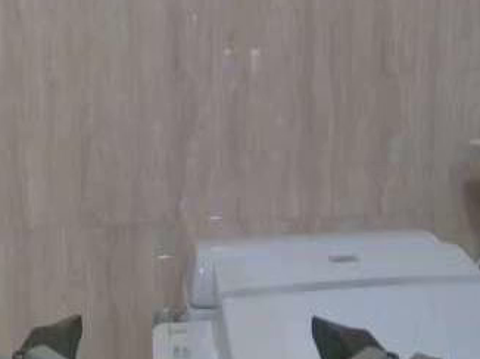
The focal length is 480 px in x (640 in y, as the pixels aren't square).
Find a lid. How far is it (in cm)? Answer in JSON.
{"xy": [268, 265], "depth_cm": 70.2}
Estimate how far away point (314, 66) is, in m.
0.93
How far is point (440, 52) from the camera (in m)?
0.94
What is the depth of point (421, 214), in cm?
97.1
